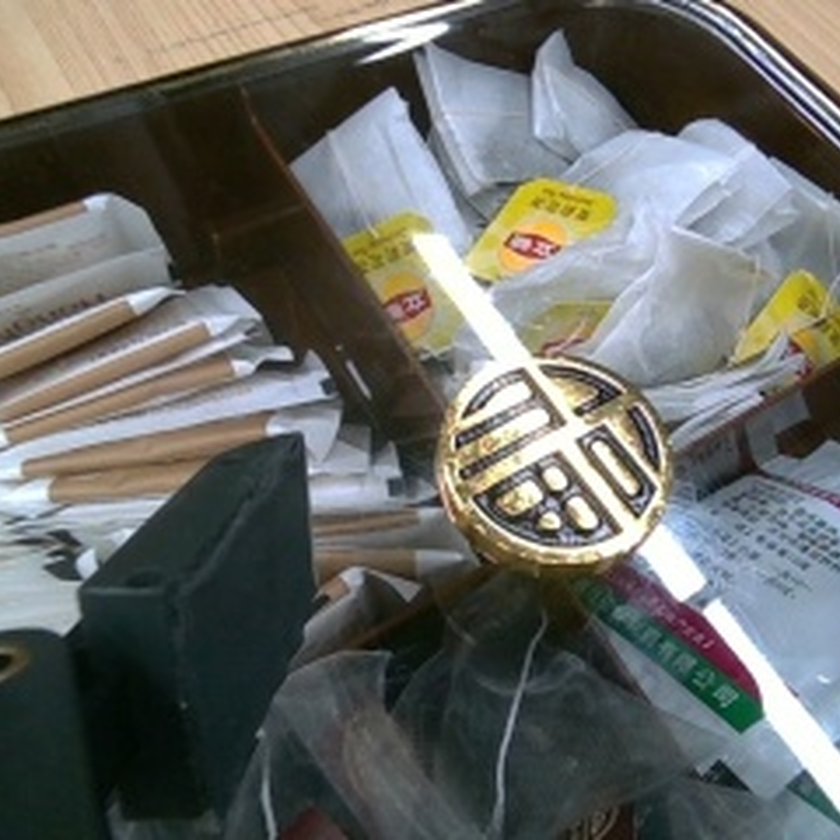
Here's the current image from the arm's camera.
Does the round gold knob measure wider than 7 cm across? Nope.
